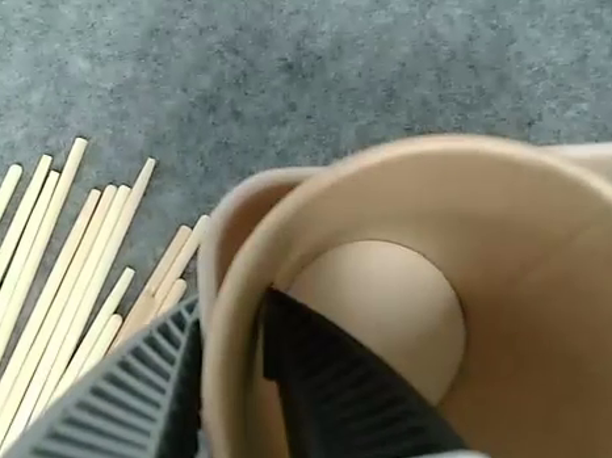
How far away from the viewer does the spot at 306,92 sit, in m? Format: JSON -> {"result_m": 0.221}
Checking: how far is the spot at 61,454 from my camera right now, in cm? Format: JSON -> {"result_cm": 8.3}
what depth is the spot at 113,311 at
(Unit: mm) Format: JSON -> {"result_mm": 216}
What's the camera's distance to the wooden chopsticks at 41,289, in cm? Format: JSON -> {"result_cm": 21.0}
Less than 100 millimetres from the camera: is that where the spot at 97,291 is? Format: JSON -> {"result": false}
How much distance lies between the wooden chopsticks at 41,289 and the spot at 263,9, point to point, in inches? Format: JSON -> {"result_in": 5.1}
